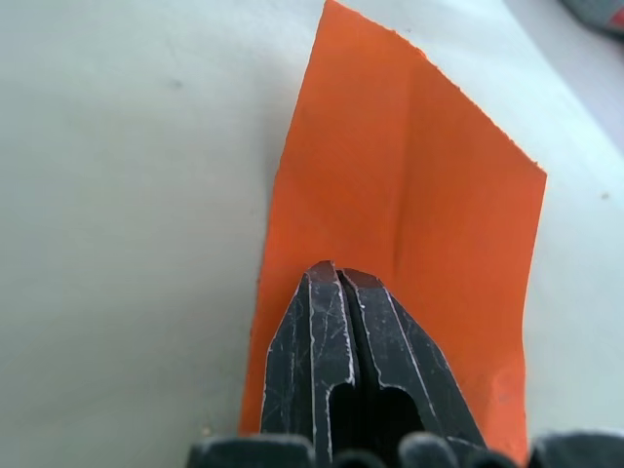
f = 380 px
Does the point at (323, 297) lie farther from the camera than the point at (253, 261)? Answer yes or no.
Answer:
no
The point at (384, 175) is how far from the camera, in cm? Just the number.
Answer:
12.2
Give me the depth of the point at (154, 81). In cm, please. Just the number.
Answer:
13.1
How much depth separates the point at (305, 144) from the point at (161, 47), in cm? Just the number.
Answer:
2.4
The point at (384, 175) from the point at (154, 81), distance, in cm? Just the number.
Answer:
8.6
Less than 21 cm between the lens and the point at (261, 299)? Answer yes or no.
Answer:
yes
